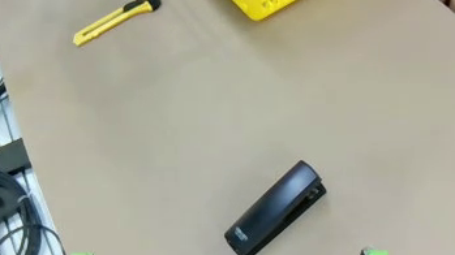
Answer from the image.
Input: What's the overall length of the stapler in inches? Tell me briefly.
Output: Roughly 4.4 in at its longest.
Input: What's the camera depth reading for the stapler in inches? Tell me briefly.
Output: The stapler sits about 18.1 in away.
